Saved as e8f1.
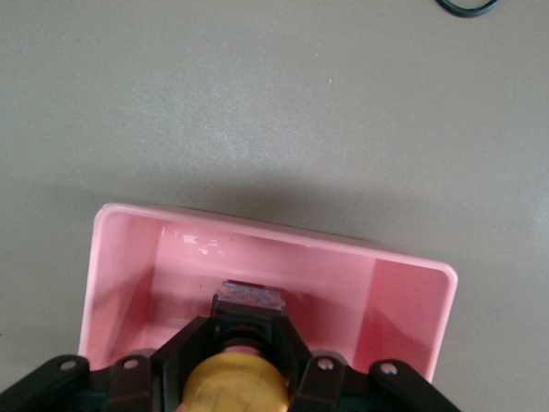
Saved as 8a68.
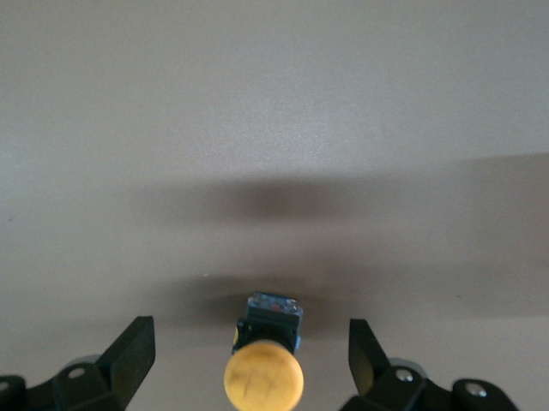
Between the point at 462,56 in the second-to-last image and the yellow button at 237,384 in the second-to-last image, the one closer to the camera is the yellow button at 237,384 in the second-to-last image.
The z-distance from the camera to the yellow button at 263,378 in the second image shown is 15.7 cm.
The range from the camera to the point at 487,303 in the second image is 22.8 cm.
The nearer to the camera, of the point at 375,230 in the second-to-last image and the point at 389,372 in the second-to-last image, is the point at 389,372 in the second-to-last image.
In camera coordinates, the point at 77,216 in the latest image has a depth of 23.2 cm.
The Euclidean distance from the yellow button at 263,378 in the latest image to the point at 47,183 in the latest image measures 19.7 cm.
